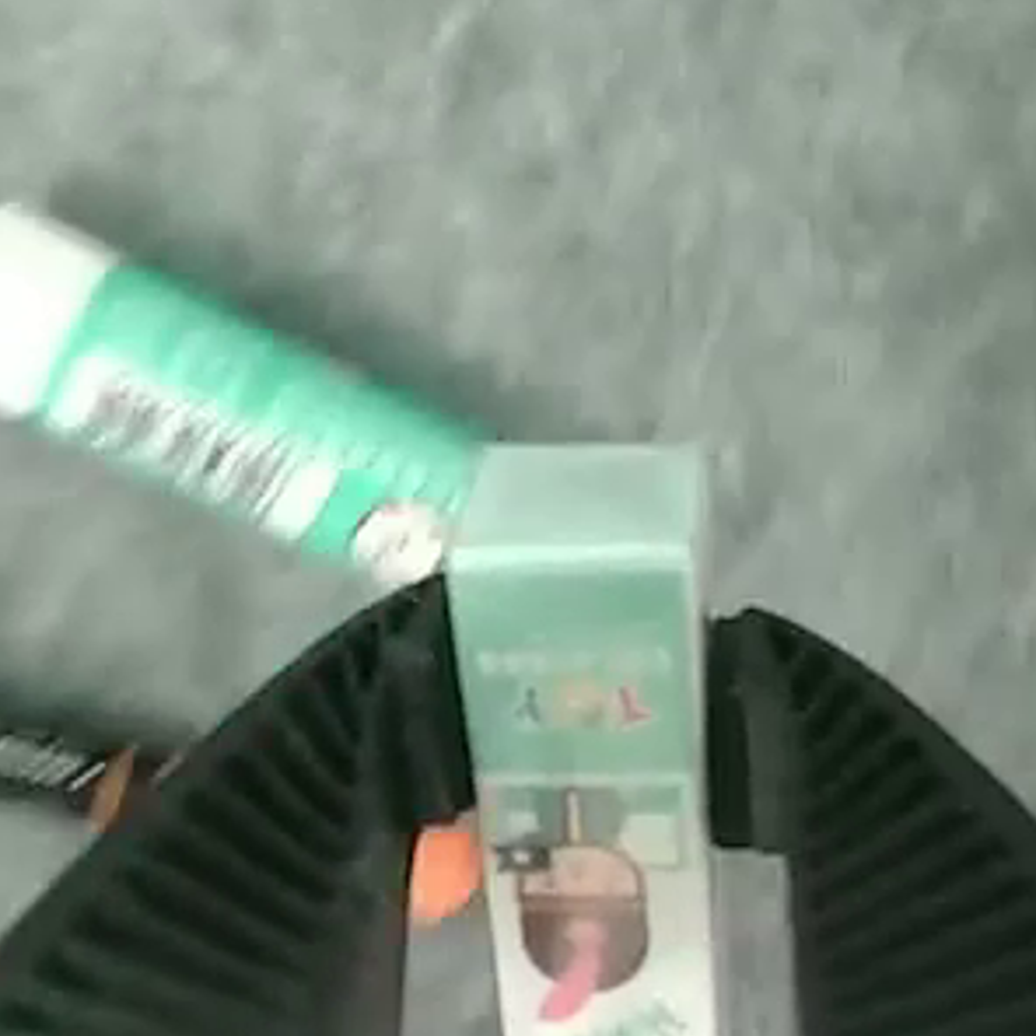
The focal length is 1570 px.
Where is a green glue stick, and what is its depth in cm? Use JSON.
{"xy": [194, 425], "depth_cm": 16.4}
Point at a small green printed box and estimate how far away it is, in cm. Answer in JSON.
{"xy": [582, 862], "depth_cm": 12.4}
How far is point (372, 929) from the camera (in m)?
0.097
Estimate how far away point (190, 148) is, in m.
0.171
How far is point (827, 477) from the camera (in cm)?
19.0
